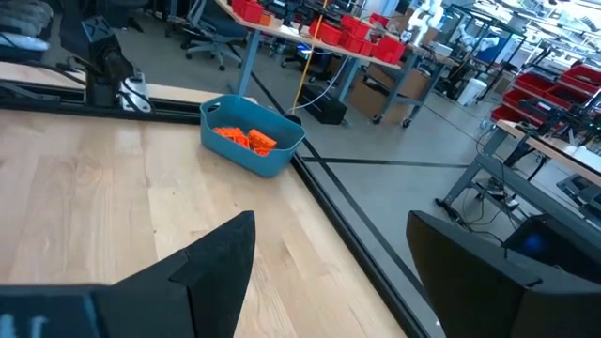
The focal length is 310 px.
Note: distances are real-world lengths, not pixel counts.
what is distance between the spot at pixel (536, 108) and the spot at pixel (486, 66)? About 10.1 feet
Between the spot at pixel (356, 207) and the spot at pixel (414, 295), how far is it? About 2.3 feet
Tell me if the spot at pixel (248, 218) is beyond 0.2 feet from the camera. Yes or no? Yes
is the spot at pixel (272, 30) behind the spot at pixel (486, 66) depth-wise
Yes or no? No
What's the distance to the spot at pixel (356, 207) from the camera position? About 7.1 feet
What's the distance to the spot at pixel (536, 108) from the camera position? About 8.1 feet
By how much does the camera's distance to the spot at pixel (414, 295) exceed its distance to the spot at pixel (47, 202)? About 4.3 feet
